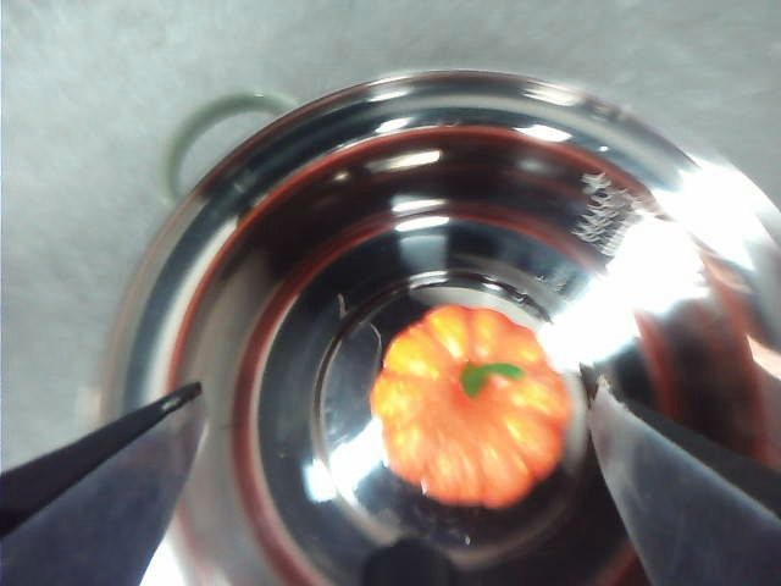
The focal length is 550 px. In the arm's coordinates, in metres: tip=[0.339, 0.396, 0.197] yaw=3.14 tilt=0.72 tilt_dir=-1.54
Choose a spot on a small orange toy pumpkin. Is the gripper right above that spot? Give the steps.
Small orange toy pumpkin: pixel (475, 407)
Spot straight below the gripper: (403, 428)
Error right in the image ≈ 0.026 m
Error up in the image ≈ 0.007 m
Image right, in the arm's axes = (cos(yaw), sin(yaw)) = (cos(3.14), sin(3.14)) = (-1.000, 0.002)
Image up, in the arm's axes = (-sin(yaw), cos(yaw)) = (-0.002, -1.000)
Move = error right × image right + error up × image up = 0.026 × (-1.000, 0.002) + 0.007 × (-0.002, -1.000) = (-0.026, -0.007) m
Target = tip + move = (0.339, 0.396) + (-0.026, -0.007) = (0.313, 0.389) m
Length of the move = √((-0.026)² + (-0.007)²) = 0.027 m
Lined up (within 0.02 m)? 0.027 ≥ 0.02, so no
